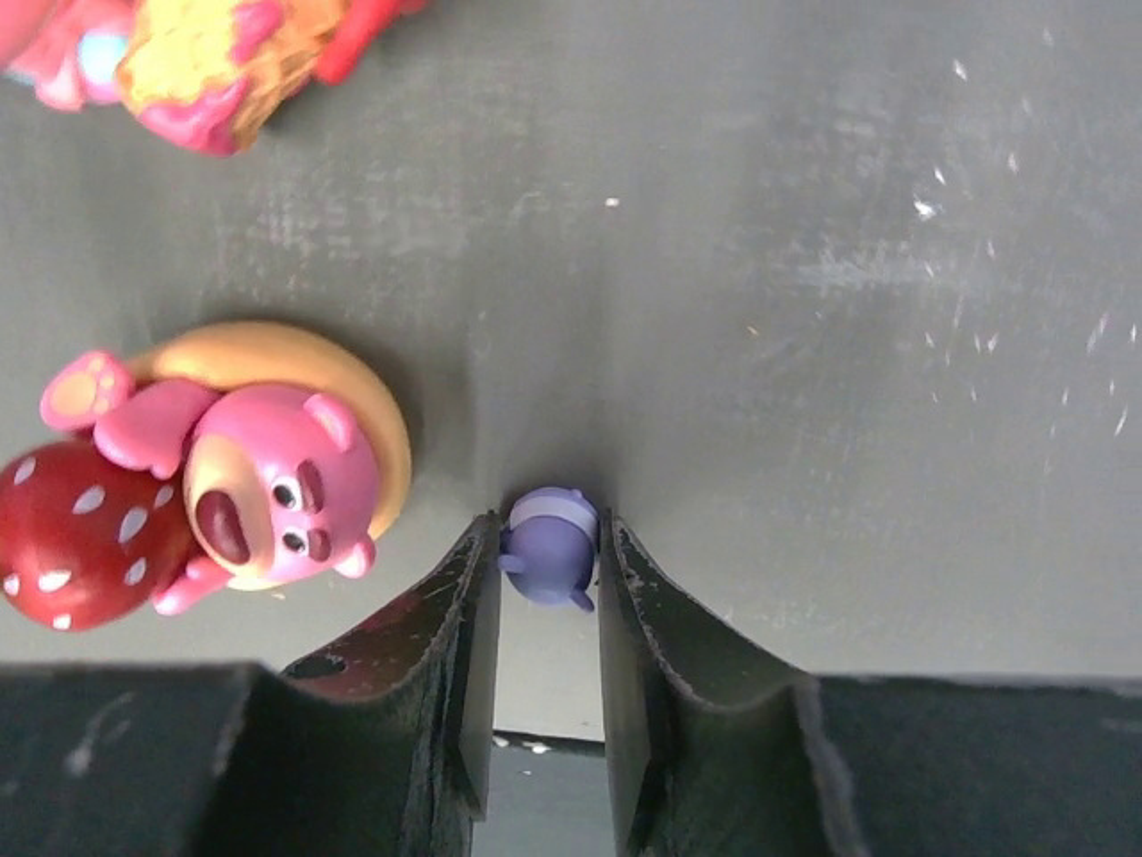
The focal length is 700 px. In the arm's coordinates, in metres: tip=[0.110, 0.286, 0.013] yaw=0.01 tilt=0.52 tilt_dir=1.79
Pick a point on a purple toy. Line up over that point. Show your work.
Purple toy: at (554, 525)
Where the gripper would land: (553, 529)
Gap right in the image ≈ 0.002 m
Gap up in the image ≈ 0.006 m
Image right, in the arm's axes = (cos(yaw), sin(yaw)) = (cos(0.01), sin(0.01)) = (1.000, 0.010)
Image up, in the arm's axes = (-sin(yaw), cos(yaw)) = (-0.010, 1.000)
Move = gap right · image right + gap up · image up = 0.002 · (1.000, 0.010) + 0.006 · (-0.010, 1.000) = (0.002, 0.006) m
New position = tip + move = (0.110, 0.286) + (0.002, 0.006) = (0.112, 0.292) m
Length of the move = √(0.002² + 0.006²) = 0.006 m
Lined up before moving (within 0.02 m)? 0.006 < 0.02, so yes
